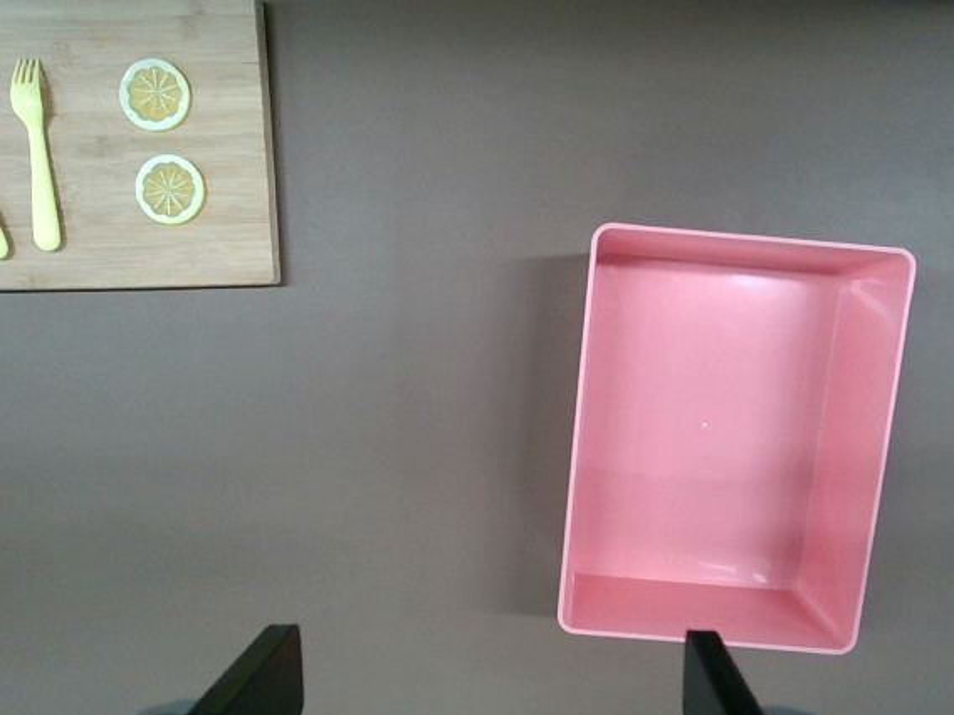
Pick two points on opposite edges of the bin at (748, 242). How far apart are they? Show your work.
Actual span ≈ 25.6 cm
Edges: (575, 426), (886, 455)
Span in pixels = √((886 − 575)² + (455 − 426)²) = 312 px
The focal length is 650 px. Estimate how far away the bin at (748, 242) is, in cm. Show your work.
Distance = focal length × actual span ÷ span in pixels = 650 × 25.6 ÷ 312 = 53.3 cm
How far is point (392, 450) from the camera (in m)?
0.604
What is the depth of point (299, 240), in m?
0.580
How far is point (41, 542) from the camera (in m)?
0.619
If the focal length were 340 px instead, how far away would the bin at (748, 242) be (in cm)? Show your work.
Distance = focal length × actual span ÷ span in pixels = 340 × 25.6 ÷ 312 = 27.9 cm
